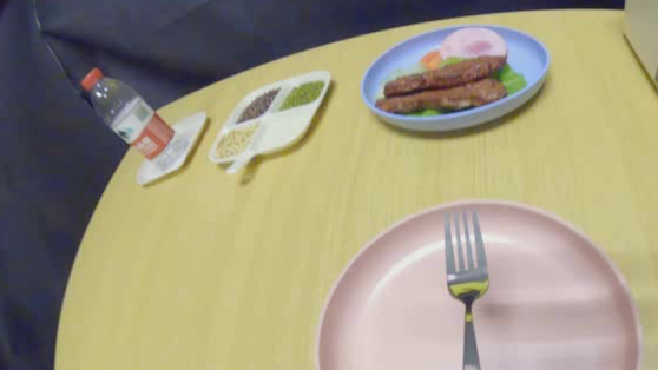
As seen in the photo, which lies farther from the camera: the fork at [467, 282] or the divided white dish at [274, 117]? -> The divided white dish
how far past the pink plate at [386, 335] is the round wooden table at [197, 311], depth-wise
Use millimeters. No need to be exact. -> ~109 millimeters
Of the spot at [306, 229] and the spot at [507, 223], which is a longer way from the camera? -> The spot at [306, 229]
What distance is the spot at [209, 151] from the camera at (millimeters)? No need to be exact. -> ~543 millimeters
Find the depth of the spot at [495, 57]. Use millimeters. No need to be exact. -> ~365 millimeters
